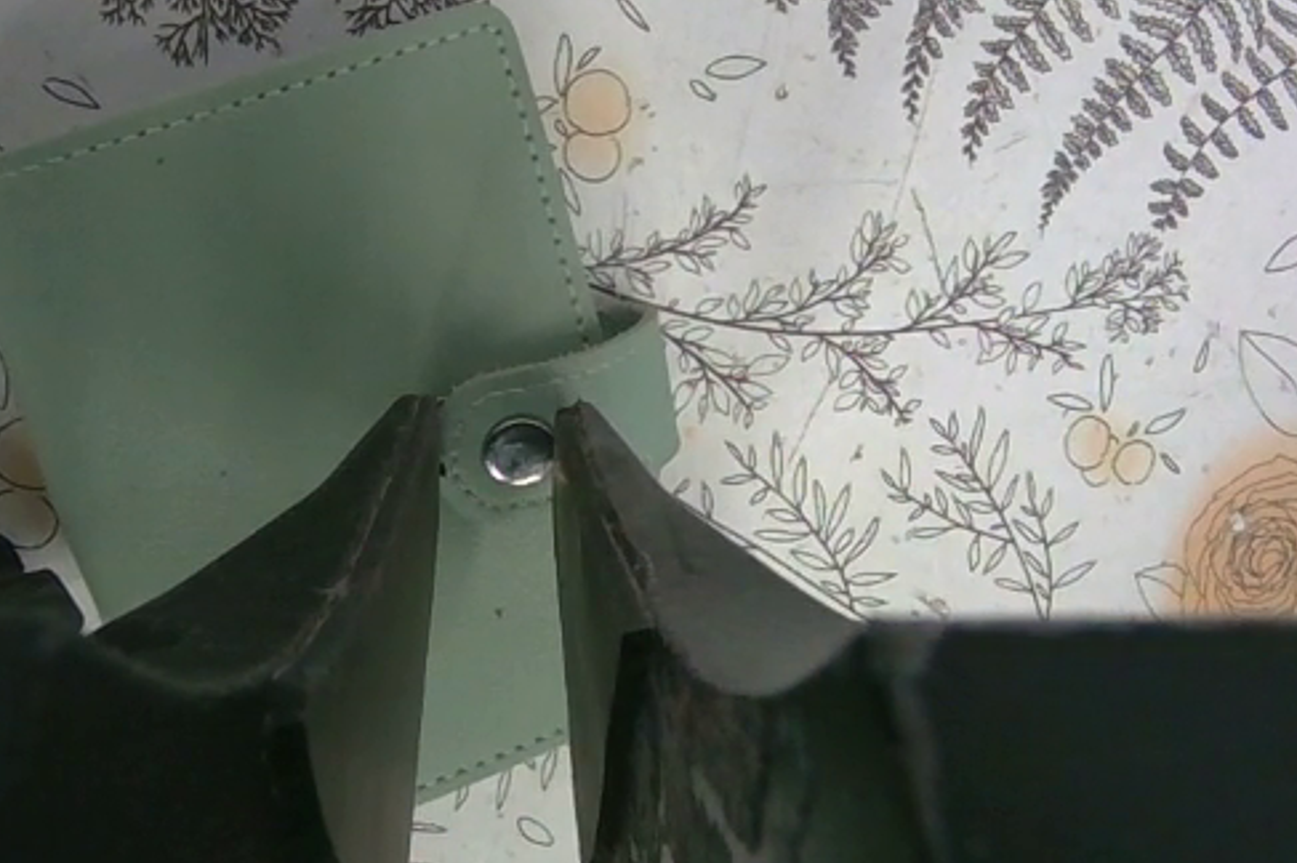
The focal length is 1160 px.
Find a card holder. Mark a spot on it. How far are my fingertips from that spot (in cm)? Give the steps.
Where the fingertips would meet: at (494, 430), depth ≈ 14.9 cm
Card holder: at (275, 254), depth ≈ 14.7 cm
Forward = object depth - fingertip depth = 14.7 - 14.9 = -0.2 cm
Right of the fingertips ≈ -2.8 cm
Down from the fingertips ≈ -2.3 cm
Distance = √(forward² + right² + down²) = √((-0.2)² + (-2.8)² + (-2.3)²) = 3.6 cm
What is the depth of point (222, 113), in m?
0.143
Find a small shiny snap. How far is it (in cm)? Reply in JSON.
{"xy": [518, 446], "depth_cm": 15.4}
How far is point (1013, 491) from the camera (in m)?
0.196
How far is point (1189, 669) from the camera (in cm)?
3.2
